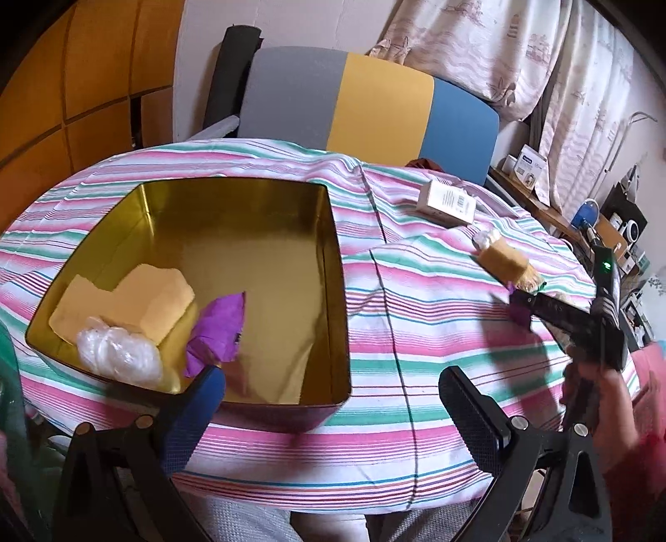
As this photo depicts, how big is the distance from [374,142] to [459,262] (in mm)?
770

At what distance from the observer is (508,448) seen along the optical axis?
0.05 metres

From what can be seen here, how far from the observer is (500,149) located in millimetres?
1099

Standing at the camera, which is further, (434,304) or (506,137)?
(506,137)

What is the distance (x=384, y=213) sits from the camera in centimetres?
38.1

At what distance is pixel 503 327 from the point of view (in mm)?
270

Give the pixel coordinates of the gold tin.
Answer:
(333, 267)

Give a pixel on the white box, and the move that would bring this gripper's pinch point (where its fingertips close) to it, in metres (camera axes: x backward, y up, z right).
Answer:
(448, 202), offset (-0.250, 0.185, 0.198)

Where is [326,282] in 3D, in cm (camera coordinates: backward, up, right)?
(-25.9, 1.0, -0.4)

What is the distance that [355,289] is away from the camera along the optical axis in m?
0.25

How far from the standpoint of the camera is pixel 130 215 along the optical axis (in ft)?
0.84

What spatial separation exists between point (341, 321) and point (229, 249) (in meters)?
0.17

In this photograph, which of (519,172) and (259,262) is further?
(519,172)

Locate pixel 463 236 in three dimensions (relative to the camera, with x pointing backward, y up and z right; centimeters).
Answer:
(-38.5, 9.4, 22.4)

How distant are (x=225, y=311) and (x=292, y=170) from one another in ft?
1.22

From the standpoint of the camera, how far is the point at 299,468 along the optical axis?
14.3 cm

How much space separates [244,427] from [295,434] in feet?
0.12

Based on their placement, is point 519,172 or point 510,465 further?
point 519,172

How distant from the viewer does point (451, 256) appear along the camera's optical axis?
13.70 inches
